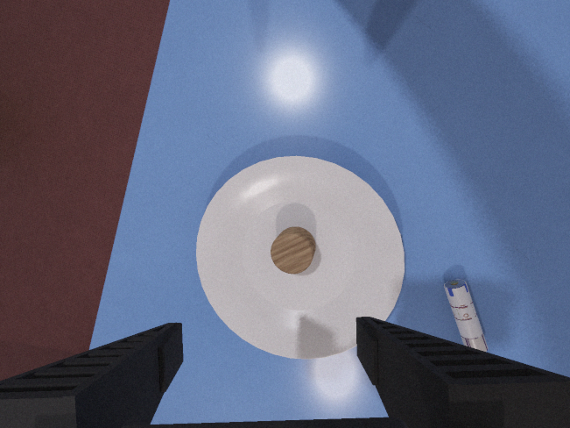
I'm checking: the plate at pixel [337, 270] further than 20 centimeters from the camera? (Y/N) -> Y
For the log: distance between the battery at pixel [465, 314] and the plate at pixel [337, 270] in cm? Number only. -> 11.6
Give me the depth of the battery at pixel [465, 314]. Use cm. Number only. -> 28.8
